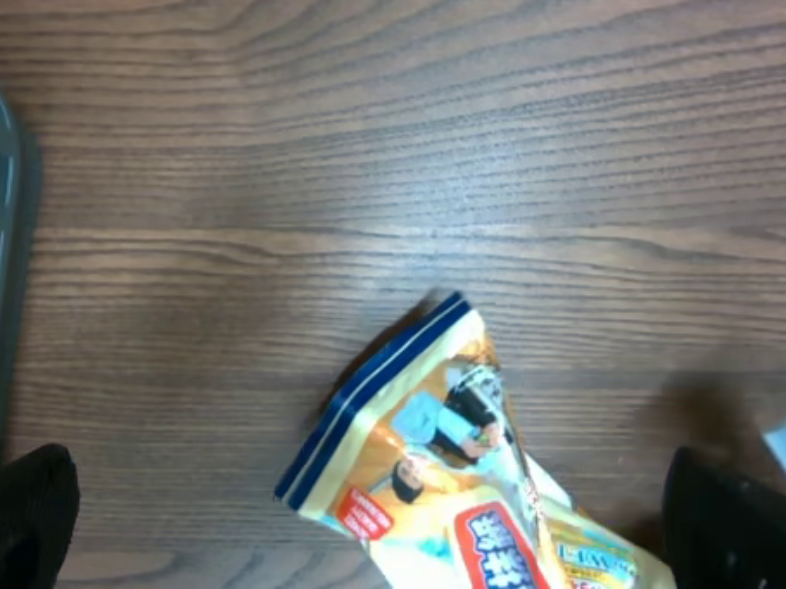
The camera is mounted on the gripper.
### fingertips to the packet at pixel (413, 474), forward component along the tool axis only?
4.6 in in the pointing direction.

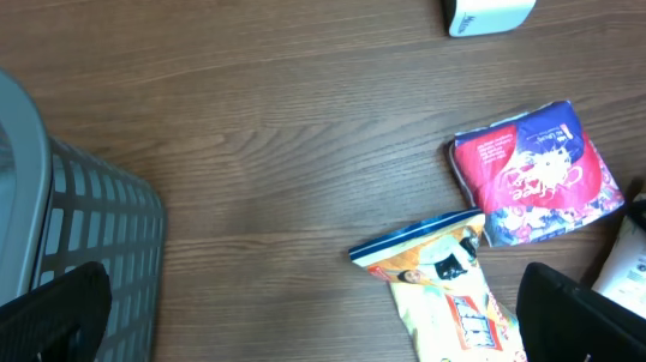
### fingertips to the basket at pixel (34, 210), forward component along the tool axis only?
3.6 in in the pointing direction.

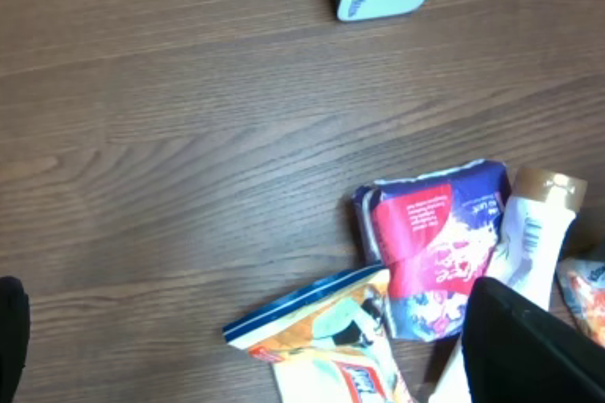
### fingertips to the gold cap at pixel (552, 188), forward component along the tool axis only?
10.1 in in the pointing direction.

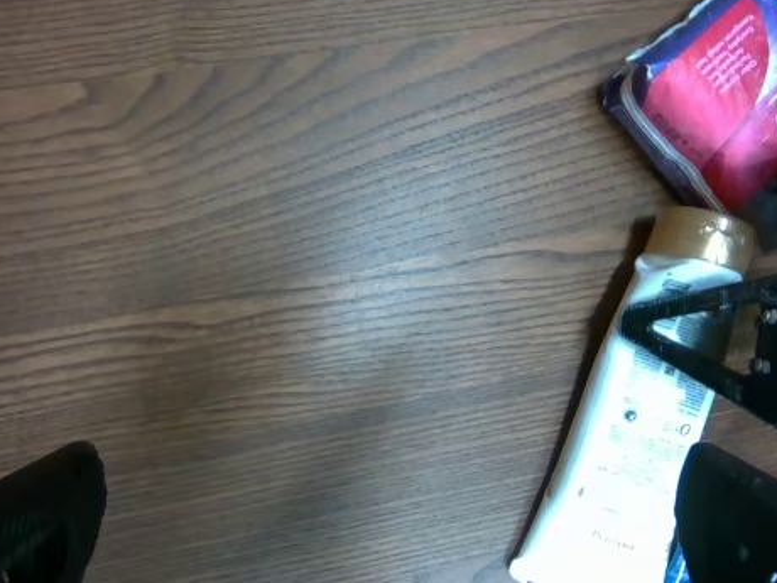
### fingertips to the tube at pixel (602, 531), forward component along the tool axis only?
4.9 in in the pointing direction.

